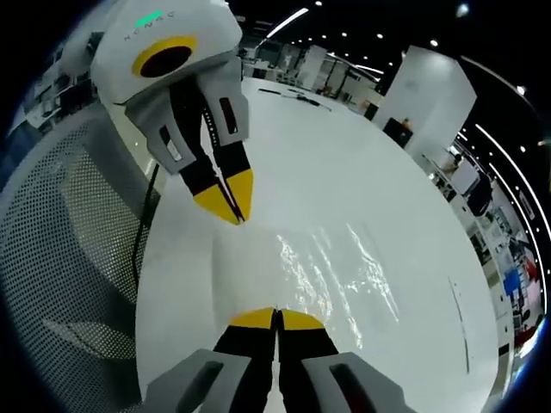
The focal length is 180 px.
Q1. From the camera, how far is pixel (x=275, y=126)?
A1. approximately 0.450 m

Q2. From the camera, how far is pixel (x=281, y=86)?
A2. approximately 1.010 m

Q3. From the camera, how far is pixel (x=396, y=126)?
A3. approximately 1.641 m

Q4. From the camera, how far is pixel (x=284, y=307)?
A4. approximately 0.167 m

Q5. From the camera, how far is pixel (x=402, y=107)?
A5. approximately 1.531 m

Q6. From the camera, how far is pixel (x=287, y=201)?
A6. approximately 0.266 m

